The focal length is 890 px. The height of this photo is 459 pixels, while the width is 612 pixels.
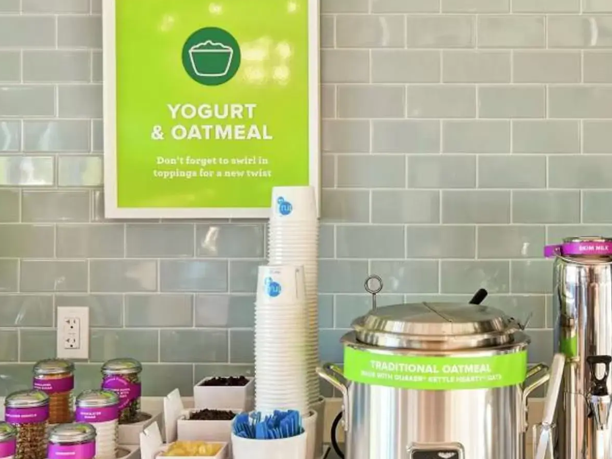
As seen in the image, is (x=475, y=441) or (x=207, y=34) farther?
(x=207, y=34)

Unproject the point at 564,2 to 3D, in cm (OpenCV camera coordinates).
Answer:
(60, -53, 199)

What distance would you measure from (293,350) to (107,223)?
2.24 ft

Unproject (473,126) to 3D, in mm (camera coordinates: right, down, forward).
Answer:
(392, -241, 2040)

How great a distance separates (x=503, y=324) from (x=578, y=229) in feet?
1.95

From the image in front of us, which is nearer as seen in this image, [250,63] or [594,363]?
[594,363]

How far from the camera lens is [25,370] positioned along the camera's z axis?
222cm

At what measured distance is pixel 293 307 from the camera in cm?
171

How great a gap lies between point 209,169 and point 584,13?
0.94 metres

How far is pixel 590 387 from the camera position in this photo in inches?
61.2

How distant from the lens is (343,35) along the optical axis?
208 cm

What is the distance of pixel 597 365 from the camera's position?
61.0 inches

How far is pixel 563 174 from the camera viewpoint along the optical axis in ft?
6.60

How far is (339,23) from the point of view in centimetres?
208

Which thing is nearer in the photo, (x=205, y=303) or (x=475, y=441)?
(x=475, y=441)

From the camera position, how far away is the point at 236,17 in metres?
2.09

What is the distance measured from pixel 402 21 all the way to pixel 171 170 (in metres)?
0.64

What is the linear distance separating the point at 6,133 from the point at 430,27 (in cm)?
102

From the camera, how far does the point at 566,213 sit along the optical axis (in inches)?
79.2

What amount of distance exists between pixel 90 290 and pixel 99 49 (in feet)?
1.86

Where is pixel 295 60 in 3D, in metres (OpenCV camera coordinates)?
(-0.02, -0.39, 2.08)
